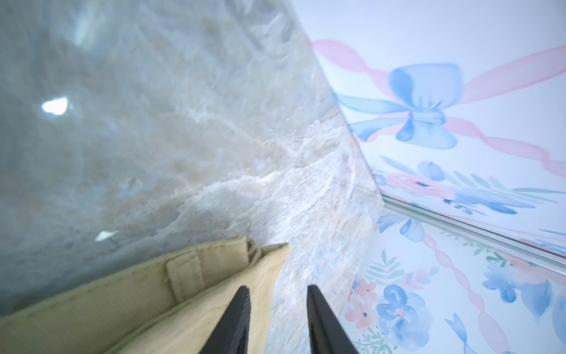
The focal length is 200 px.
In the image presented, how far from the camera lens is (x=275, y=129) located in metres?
0.143

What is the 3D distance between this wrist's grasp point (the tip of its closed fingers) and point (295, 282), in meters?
0.161

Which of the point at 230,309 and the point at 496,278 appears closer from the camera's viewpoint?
the point at 230,309

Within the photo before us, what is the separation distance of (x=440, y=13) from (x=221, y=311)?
216 mm

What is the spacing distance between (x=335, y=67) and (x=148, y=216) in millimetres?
177

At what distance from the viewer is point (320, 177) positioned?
0.222 metres

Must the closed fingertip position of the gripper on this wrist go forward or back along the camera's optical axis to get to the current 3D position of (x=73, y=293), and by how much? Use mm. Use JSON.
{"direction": "back", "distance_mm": 20}

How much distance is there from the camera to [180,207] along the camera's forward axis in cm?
10.3

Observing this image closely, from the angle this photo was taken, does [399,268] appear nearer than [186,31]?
No

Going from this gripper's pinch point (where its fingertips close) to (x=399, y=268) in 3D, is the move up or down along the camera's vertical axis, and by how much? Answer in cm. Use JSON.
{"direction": "down", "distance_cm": 19.5}

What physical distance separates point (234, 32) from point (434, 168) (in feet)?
1.128

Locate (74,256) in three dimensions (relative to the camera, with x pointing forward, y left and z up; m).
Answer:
(0.076, 0.079, -0.027)

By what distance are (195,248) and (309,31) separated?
6.36 inches

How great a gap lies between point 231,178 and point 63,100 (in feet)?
0.249

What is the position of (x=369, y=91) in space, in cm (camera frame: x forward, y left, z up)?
(19.5, -9.0, 8.3)

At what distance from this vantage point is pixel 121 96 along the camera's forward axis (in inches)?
2.94

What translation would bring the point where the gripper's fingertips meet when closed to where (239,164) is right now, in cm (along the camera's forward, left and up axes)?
(3.0, 2.5, 6.0)

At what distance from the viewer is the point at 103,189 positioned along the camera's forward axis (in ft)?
0.254

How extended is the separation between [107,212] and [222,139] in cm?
5.9

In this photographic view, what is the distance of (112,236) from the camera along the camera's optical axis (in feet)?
0.274

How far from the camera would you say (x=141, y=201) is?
0.089 m

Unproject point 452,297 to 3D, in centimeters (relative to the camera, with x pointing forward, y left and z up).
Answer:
(51.9, -45.9, -28.8)

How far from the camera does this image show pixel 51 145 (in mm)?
65

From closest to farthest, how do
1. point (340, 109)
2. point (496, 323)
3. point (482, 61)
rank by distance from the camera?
1. point (482, 61)
2. point (340, 109)
3. point (496, 323)

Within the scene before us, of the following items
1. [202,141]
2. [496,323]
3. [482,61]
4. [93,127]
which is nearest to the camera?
[93,127]

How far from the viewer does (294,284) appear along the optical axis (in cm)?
23.9

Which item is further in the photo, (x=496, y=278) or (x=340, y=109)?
(x=496, y=278)
